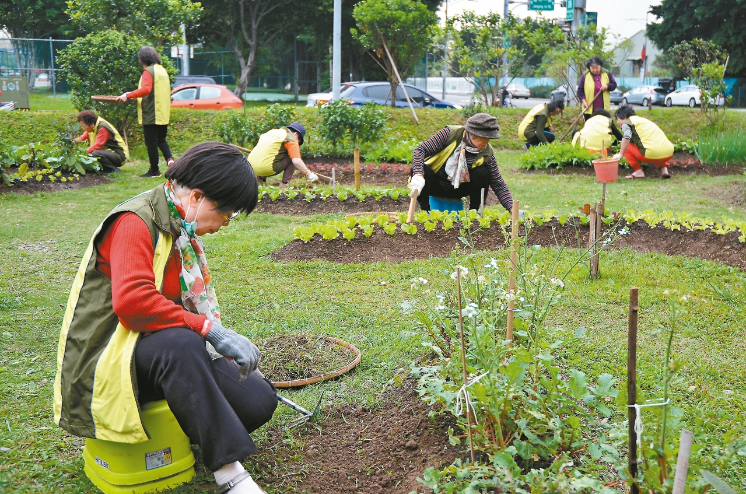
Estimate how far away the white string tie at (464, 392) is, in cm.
196.0
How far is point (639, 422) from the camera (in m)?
1.653
